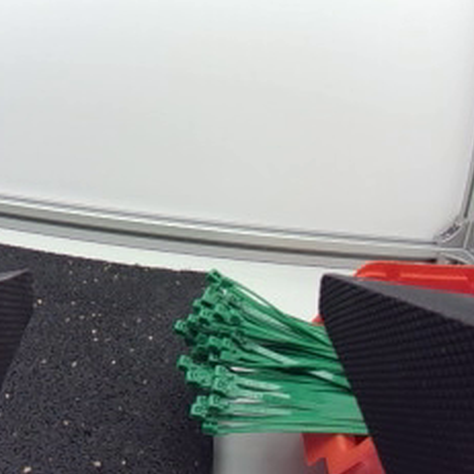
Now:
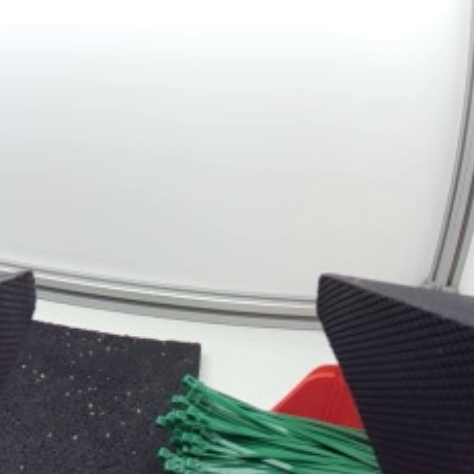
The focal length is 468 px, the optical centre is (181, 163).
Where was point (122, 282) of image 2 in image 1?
[130, 215]
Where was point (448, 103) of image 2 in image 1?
[471, 34]
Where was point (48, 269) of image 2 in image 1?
[50, 202]
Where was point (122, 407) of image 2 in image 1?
[130, 333]
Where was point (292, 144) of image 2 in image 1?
[313, 67]
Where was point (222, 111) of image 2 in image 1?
[241, 31]
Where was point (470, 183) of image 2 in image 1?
out of view
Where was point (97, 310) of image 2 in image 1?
[102, 245]
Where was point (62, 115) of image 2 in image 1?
[72, 36]
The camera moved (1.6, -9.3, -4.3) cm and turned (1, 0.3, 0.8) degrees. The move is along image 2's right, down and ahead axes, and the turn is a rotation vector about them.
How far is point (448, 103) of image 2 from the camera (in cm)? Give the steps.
In image 1: (471, 34)
Lens distortion: too large to triangulate
Depth: about 61.0 cm
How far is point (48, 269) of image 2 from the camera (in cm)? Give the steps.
In image 1: (50, 202)
Lens distortion: too large to triangulate
Depth: about 69.2 cm
